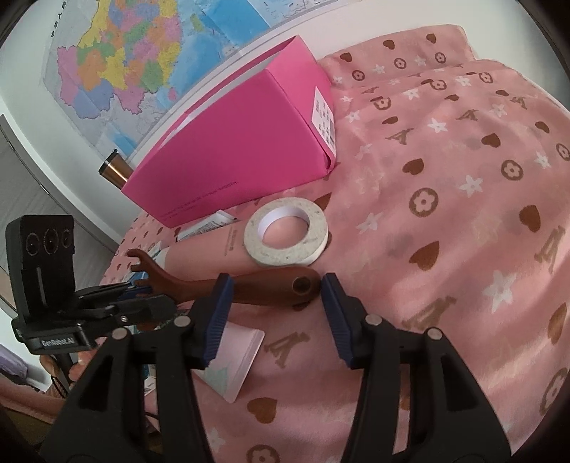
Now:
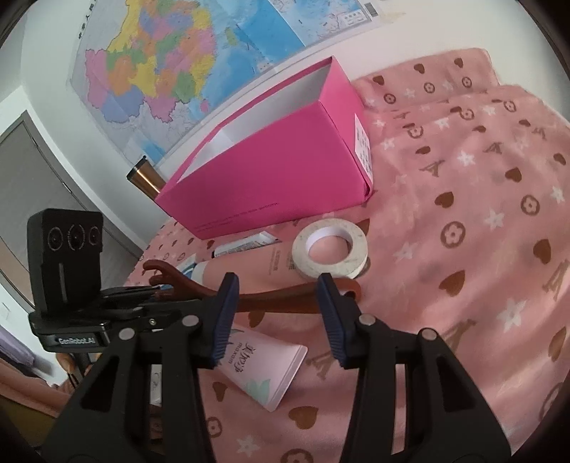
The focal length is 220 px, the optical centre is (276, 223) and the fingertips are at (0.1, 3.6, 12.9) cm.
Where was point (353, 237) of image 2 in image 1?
[310, 214]
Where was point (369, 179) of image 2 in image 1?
[330, 151]
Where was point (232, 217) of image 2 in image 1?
[194, 201]
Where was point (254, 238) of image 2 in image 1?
[211, 218]
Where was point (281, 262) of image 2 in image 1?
[237, 243]
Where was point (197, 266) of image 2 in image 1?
[160, 253]
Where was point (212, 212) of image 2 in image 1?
[174, 197]
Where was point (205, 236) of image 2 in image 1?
[172, 224]
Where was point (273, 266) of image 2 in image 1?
[229, 246]
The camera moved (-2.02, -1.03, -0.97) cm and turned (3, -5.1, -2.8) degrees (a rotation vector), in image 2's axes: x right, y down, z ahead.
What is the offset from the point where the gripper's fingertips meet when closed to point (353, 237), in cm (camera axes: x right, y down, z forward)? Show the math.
Match in image 1: (310, 214)
Lens distortion: too large to triangulate
Depth ≈ 16.0 cm
Right of the camera ≈ 5.9 cm
Down from the camera ≈ 1.0 cm
From the fingertips = (right, down, depth) − fingertips = (5.9, 1.0, 16.0) − (0.1, 3.6, 12.9) = (5.8, -2.6, 3.1) cm
Between the fingers? no
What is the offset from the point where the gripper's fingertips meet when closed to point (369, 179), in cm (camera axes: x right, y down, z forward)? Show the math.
Match in image 1: (330, 151)
Lens distortion: too large to triangulate
Depth ≈ 19.0 cm
Right of the camera ≈ 8.7 cm
Down from the camera ≈ -4.1 cm
From the fingertips = (right, down, depth) − fingertips = (8.7, -4.1, 19.0) − (0.1, 3.6, 12.9) = (8.6, -7.7, 6.1) cm
Between the fingers? no
